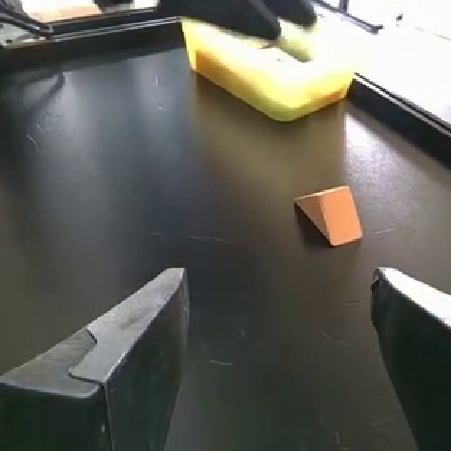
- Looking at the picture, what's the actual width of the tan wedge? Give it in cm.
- About 3.5 centimetres
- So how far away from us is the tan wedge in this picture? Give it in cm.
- About 35.5 centimetres
